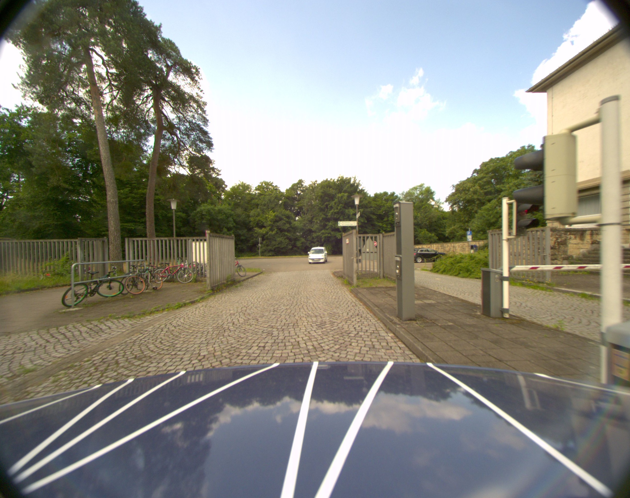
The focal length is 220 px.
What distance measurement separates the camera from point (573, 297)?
23.9 feet

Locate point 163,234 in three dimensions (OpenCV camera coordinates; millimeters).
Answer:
(-23839, -2627, 34474)

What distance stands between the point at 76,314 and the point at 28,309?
1772 mm

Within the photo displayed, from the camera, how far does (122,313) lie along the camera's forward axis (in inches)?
227

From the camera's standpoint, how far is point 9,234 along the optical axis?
29760mm

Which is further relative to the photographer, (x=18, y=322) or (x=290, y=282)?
(x=290, y=282)

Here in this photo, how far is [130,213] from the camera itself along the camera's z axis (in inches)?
1355

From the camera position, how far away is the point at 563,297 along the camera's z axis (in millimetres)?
7586

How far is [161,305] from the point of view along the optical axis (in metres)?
6.70

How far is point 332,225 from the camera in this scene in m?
49.0

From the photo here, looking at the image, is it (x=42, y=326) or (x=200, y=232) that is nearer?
(x=42, y=326)

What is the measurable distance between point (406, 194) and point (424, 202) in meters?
6.03

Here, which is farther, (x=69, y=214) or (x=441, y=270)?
(x=69, y=214)

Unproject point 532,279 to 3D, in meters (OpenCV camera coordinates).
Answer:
(8.66, 1.11, 8.85)

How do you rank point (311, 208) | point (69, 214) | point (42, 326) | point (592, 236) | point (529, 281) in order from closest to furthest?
point (592, 236) → point (42, 326) → point (529, 281) → point (69, 214) → point (311, 208)

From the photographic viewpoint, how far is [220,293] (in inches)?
343

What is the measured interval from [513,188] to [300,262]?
32.7m

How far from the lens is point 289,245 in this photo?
167ft

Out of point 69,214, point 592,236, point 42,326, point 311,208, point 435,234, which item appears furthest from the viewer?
point 435,234

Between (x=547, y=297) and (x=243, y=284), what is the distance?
12.0m

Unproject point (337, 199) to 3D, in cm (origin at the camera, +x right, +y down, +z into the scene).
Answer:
(467, -1112, 4733)

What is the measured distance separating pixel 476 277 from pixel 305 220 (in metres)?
47.5

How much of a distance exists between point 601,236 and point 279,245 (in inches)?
1929
